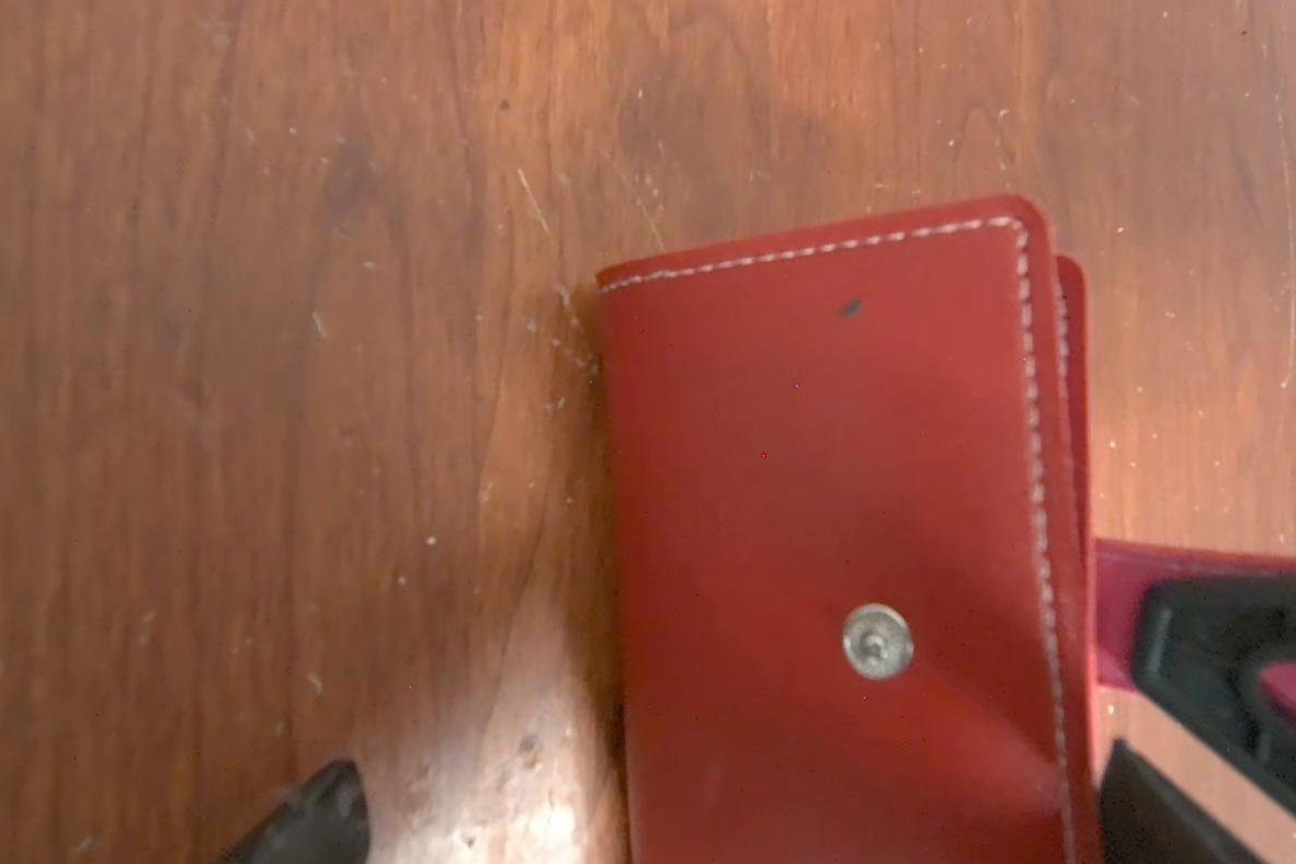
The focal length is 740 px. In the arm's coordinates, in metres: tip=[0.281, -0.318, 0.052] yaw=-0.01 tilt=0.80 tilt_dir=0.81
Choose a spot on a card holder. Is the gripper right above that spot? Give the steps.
Card holder: pixel (840, 541)
Where the gripper would land: (660, 751)
Gap right in the picture ≈ 0.012 m
Gap up in the picture ≈ 0.029 m
Picture right, in the arm's axes = (cos(yaw), sin(yaw)) = (cos(-0.01), sin(-0.01)) = (1.000, -0.010)
Picture up, in the arm's axes = (-sin(yaw), cos(yaw)) = (0.010, 1.000)
Move = gap right × picture right + gap up × picture up = 0.012 × (1.000, -0.010) + 0.029 × (0.010, 1.000) = (0.012, 0.029) m
Target = tip + move = (0.281, -0.318) + (0.012, 0.029) = (0.293, -0.289) m
Length of the move = √(0.012² + 0.029²) = 0.031 m
Lined up (within 0.02 m)? 0.031 ≥ 0.02, so no
